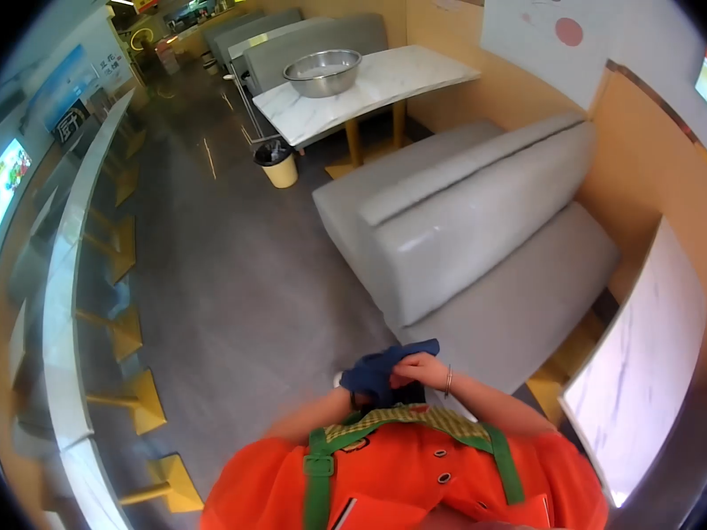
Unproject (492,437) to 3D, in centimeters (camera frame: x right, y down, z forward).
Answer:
(14.7, 18.2, 21.6)

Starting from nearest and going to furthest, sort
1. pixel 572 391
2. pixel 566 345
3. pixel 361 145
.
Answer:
pixel 572 391
pixel 566 345
pixel 361 145

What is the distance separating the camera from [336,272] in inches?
58.04

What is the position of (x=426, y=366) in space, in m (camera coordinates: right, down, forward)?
(0.126, 0.175, 0.433)

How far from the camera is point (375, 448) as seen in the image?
0.215 metres

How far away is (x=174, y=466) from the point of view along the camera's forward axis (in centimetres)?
103.1

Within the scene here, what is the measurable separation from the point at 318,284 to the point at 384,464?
127.3 cm

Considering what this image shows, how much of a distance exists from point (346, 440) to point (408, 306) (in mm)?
613

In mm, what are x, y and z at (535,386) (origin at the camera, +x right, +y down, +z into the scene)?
(933, 618, 1054)

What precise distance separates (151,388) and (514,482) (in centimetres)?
176.3

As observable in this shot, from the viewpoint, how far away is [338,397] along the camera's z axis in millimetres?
401

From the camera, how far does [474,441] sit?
21.3cm

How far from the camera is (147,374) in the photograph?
46.34 inches

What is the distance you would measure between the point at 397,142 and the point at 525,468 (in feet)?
5.880

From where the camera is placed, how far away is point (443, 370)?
16.54 inches

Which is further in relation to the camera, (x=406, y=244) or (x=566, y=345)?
(x=566, y=345)

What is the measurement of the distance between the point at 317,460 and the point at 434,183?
0.614 meters

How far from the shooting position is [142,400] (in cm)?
110.3

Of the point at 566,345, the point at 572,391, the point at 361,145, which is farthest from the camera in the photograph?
the point at 361,145

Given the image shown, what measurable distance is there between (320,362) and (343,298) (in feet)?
1.155

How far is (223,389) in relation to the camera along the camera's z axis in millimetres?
1211
